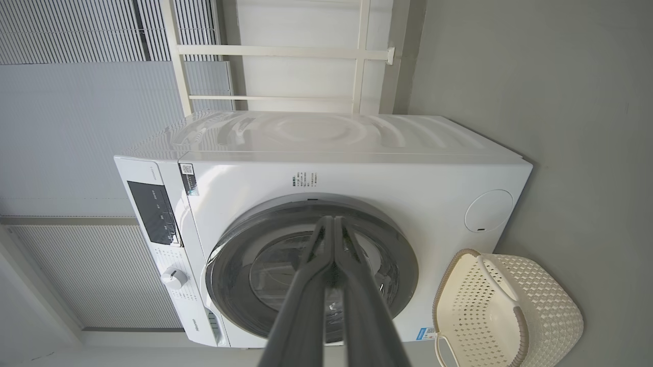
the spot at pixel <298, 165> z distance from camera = 43.2cm.
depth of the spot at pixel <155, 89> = 99.8cm.
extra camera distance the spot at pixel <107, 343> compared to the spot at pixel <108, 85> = 52.3cm.
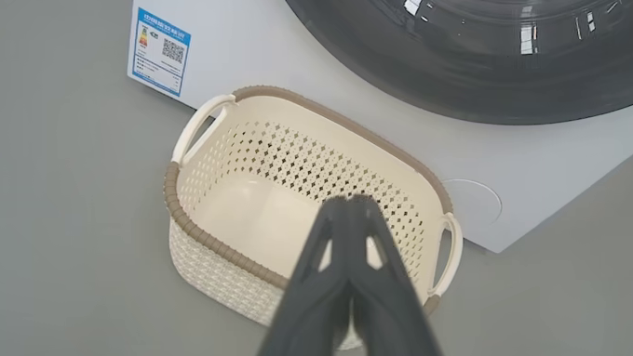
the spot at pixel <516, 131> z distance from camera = 48.3cm.
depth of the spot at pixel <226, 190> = 56.1cm.
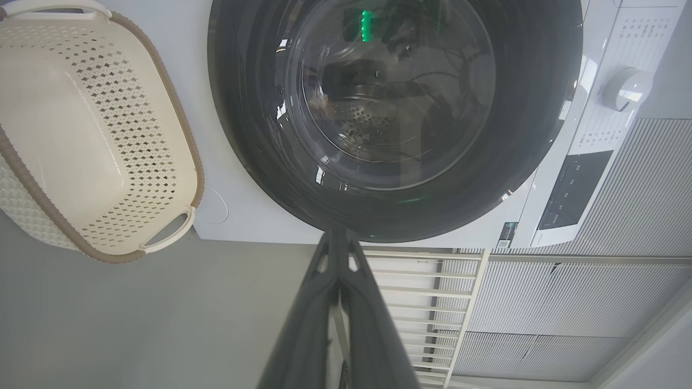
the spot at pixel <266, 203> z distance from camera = 49.8cm.
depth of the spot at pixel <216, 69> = 33.7cm.
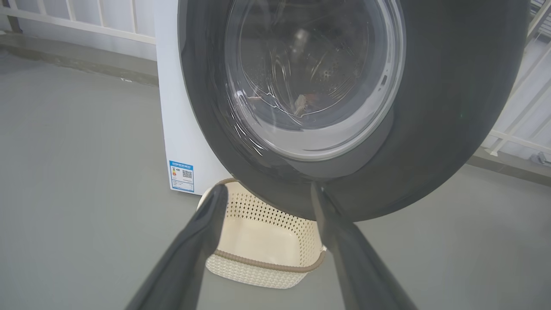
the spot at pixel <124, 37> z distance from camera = 103.5cm.
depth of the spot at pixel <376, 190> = 28.2cm.
